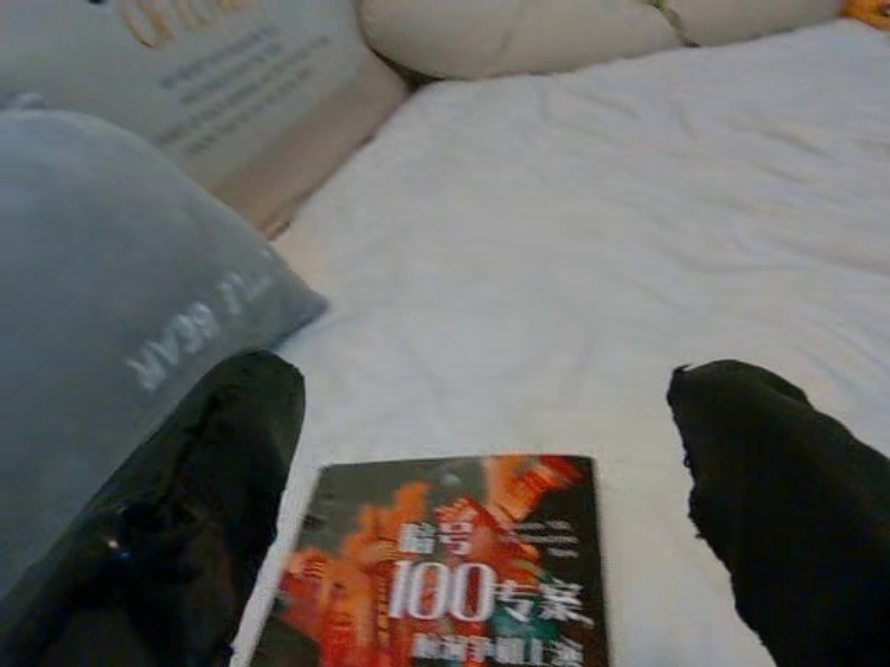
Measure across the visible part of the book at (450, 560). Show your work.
Real size ≈ 14.5 cm
Opposite edges: (288, 560), (600, 560)
Size in the image = 600 - 288 = 312 px
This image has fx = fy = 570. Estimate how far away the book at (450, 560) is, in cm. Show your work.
Depth = focal length · real size / size in the image = 570 · 14.5 / 312 = 26.5 cm
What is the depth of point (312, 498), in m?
0.303
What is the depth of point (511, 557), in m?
0.247
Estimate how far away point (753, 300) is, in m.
0.396
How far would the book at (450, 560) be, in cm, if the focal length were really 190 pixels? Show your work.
Depth = focal length · real size / size in the image = 190 · 14.5 / 312 = 8.8 cm
